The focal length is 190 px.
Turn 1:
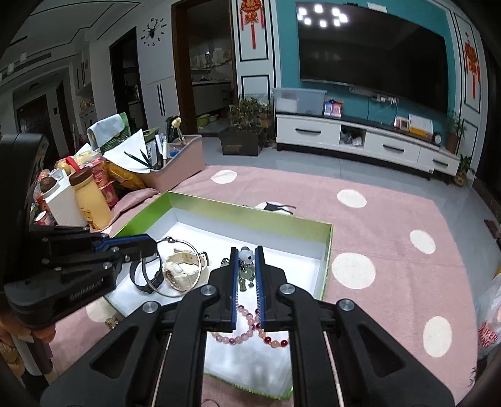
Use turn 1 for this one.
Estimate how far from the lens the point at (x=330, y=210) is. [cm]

36.6 centimetres

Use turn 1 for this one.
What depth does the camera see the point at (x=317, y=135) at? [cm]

159.0 centimetres

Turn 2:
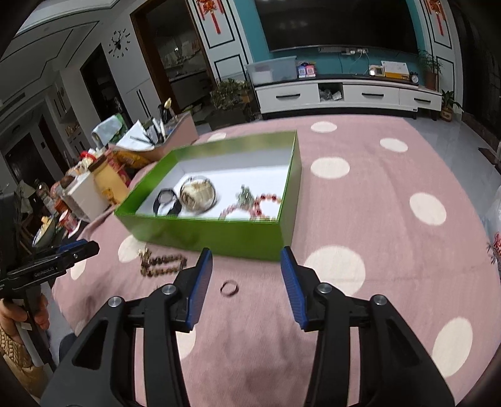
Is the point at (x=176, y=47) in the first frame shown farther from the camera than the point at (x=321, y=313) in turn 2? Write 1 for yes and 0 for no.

1

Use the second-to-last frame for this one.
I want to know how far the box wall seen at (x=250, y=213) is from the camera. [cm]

26.9 centimetres

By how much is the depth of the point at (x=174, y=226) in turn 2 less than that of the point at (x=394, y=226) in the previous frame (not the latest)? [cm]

8.4 centimetres

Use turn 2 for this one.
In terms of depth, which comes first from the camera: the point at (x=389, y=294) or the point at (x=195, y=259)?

the point at (x=389, y=294)

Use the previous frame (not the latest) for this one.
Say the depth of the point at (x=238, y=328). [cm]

19.1 centimetres

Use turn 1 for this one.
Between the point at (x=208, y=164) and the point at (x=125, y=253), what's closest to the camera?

the point at (x=125, y=253)

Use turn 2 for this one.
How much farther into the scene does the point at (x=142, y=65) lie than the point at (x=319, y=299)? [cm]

179.5 centimetres

